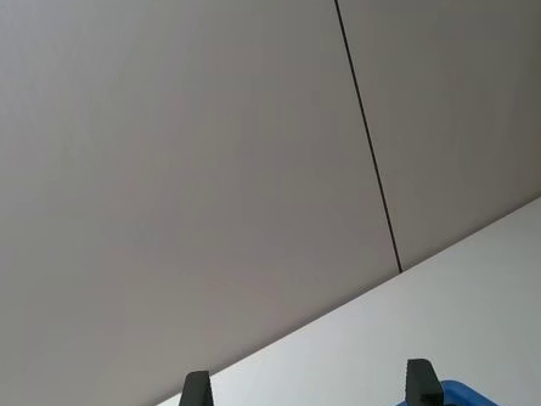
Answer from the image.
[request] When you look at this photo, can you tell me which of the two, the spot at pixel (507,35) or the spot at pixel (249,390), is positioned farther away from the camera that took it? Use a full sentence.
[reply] Between the spot at pixel (507,35) and the spot at pixel (249,390), the object deeper in the scene is the spot at pixel (507,35).
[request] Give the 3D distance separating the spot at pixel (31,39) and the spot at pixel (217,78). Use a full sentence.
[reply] Taking depth into account, the spot at pixel (31,39) and the spot at pixel (217,78) are 17.7 cm apart.
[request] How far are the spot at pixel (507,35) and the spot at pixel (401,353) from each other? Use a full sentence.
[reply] The 3D distance between the spot at pixel (507,35) and the spot at pixel (401,353) comes to 47.7 cm.
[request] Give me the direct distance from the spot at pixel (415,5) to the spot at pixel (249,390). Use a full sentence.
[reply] From the spot at pixel (415,5) to the spot at pixel (249,390) it is 50.5 cm.
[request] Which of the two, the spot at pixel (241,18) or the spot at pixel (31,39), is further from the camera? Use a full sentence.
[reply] Of the two, the spot at pixel (241,18) and the spot at pixel (31,39), the farther is the spot at pixel (241,18).
